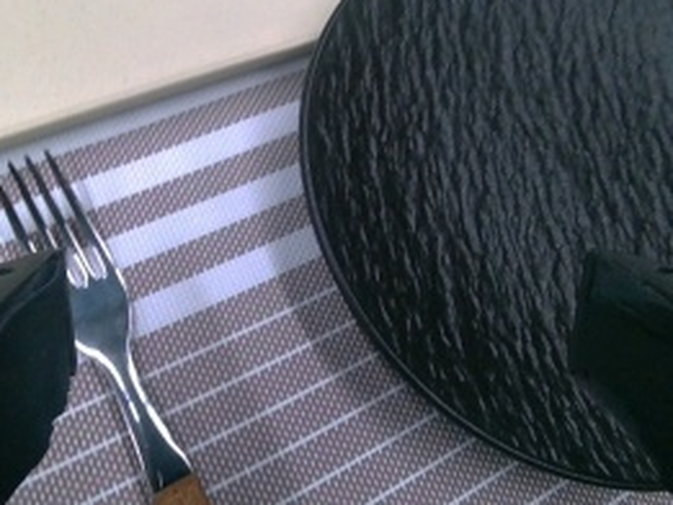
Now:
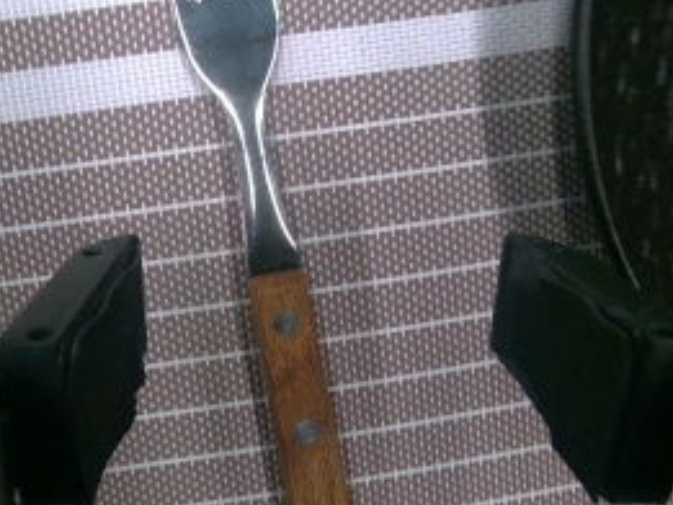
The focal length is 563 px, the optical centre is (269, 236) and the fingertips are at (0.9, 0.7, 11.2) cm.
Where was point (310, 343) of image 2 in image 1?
out of view
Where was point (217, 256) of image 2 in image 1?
[124, 486]
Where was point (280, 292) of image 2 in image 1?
[180, 497]
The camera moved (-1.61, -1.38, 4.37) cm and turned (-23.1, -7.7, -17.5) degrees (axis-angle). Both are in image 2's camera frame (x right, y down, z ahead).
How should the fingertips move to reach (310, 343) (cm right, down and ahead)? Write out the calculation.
Same point in image 1: out of view, so can't triangulate
Depth ≈ 12.9 cm
Right of the camera = (x − centre x) × depth ÷ focal length = (310 − 269) × 12.9 ÷ 563 = 0.9 cm
Down from the camera = (y − centre y) × depth ÷ focal length = (343 − 236) × 12.9 ÷ 563 = 2.5 cm
Offset = (right, down, depth) − fingertips = (0.9, 2.5, 12.9) − (0.9, 0.7, 11.2) = (0.0, 1.8, 1.7) cm
Between the fingers? no
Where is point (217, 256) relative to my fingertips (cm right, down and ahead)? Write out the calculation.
Same point in image 1: (124, 486)
Lens distortion: small
With the camera's turn undone = (124, 486) rotated by (23.1, 7.7, 17.5) degrees = (181, 206)
Disparity in y = 206 − 256 = -50 px
Pixels from centre = 206 − 236 = -30 px
Depth = (focal length × move down − pixels from centre × move ahead) ÷ disparity = (563 × (-1.38) − (-30) × 4.37) ÷ (-50) = (-776.94 − (-131.1)) ÷ (-50) = -645.84 ÷ (-50) = 12.9 cm
Right of the camera = (x − centre x) × depth ÷ focal length = (217 − 269) × 12.9 ÷ 563 = -1.2 cm
Down from the camera = (y − centre y) × depth ÷ focal length = (256 − 236) × 12.9 ÷ 563 = 0.5 cm
Offset = (right, down, depth) − fingertips = (-1.2, 0.5, 12.9) − (0.9, 0.7, 11.2) = (-2.1, -0.2, 1.7) cm
Between the fingers? no
